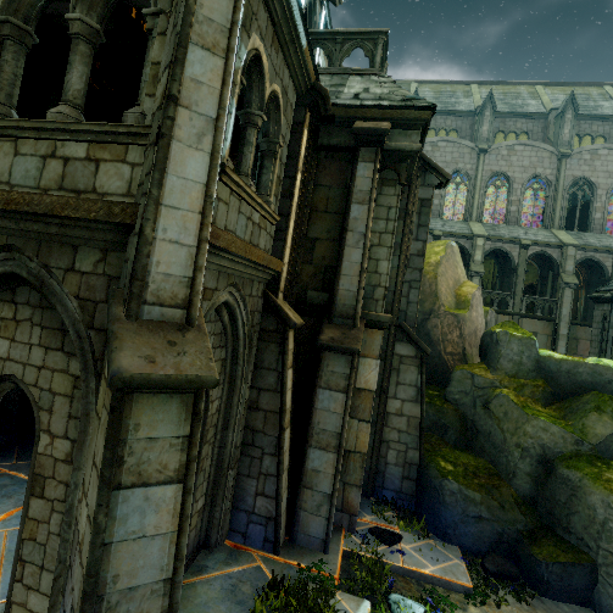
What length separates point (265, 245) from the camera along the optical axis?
6.60m

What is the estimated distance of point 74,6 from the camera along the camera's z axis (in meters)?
3.73

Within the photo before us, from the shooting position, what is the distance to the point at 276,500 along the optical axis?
692 centimetres

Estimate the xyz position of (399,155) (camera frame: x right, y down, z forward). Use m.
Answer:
(1.89, -3.14, 7.97)

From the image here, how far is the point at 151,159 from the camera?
319 cm

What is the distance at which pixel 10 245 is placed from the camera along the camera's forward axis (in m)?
3.79

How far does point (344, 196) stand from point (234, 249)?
4.28 meters

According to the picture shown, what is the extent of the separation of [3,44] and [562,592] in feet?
38.3

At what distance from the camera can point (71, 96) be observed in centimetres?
382

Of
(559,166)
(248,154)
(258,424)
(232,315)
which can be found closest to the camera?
(248,154)

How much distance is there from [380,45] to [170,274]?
888 cm

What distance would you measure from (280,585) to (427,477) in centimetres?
410

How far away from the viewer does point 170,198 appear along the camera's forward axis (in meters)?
3.26

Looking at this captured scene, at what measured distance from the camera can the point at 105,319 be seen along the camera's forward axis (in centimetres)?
359

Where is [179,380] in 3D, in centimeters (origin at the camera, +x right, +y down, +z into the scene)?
(-99, 57, 302)

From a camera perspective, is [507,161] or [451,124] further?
[451,124]

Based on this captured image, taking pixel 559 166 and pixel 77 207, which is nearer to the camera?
pixel 77 207

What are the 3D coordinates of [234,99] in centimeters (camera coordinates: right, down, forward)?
(-87, -250, 446)

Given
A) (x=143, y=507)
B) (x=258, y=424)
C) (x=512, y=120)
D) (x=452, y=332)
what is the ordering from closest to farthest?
(x=143, y=507) → (x=258, y=424) → (x=452, y=332) → (x=512, y=120)

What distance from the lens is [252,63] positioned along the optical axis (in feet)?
16.7

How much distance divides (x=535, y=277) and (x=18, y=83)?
5265cm

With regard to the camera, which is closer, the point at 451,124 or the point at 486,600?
the point at 486,600

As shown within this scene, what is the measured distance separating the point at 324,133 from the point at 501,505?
8495mm
